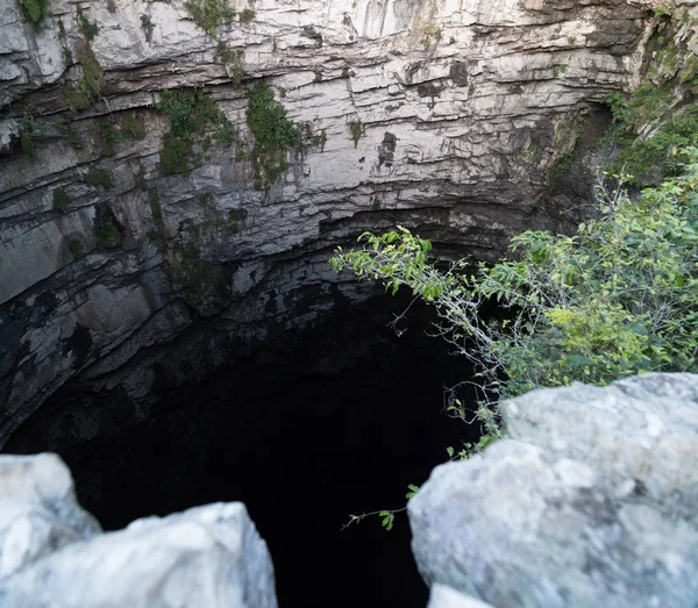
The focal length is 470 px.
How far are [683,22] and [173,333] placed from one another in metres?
8.23

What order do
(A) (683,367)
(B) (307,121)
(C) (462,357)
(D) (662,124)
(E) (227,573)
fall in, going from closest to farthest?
(E) (227,573)
(A) (683,367)
(D) (662,124)
(B) (307,121)
(C) (462,357)

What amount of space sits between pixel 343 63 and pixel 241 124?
167 cm

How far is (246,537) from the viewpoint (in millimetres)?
1483

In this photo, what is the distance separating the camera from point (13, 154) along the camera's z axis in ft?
17.3

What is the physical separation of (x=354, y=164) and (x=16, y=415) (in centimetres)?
599

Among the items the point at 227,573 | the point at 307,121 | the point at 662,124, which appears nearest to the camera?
the point at 227,573

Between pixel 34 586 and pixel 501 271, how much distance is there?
3.02 m

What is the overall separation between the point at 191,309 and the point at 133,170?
2486mm

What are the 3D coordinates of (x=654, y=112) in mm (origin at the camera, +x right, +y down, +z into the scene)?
(3825, -2404, 5922)

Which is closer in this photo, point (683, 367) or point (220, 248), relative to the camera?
point (683, 367)

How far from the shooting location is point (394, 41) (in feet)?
21.1

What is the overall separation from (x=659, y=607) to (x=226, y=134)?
678 centimetres

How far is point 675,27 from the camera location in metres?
5.61

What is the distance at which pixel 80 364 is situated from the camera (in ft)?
22.7

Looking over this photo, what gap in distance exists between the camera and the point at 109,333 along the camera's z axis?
7105 millimetres

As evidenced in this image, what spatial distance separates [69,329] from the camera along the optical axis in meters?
6.59

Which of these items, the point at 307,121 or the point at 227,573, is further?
the point at 307,121

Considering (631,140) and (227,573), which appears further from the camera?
(631,140)

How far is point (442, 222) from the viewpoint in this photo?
8.63 meters

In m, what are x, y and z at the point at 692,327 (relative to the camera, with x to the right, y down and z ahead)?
(2.12, 0.14, 2.91)

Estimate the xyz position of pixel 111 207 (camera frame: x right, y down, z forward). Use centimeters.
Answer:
(-323, -131, 641)

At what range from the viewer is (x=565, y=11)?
608cm
